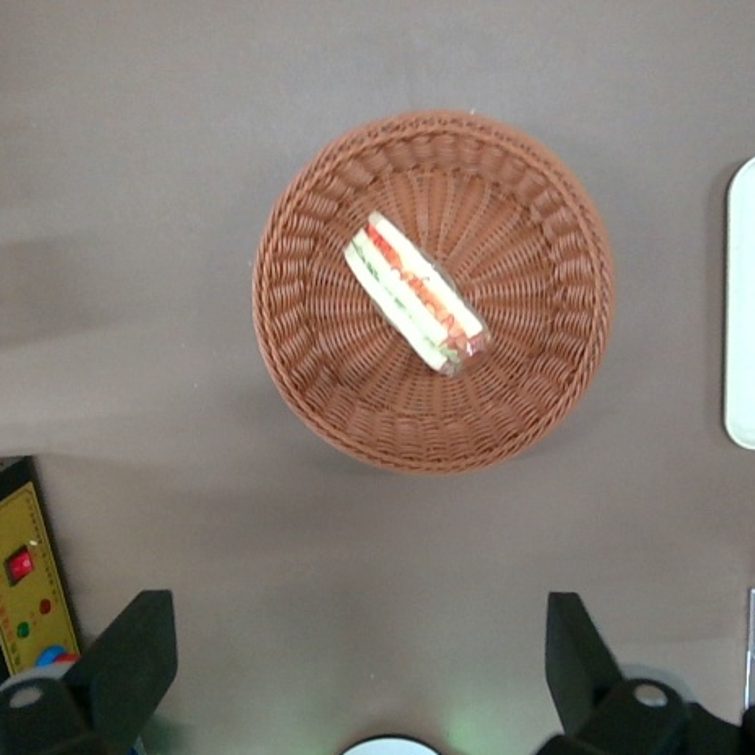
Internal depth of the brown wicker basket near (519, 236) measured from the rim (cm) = 5
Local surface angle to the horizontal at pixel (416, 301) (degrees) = 43
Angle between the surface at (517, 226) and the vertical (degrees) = 89
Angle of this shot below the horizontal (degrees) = 76
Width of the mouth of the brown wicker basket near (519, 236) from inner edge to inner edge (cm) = 28
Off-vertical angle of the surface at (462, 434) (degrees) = 40
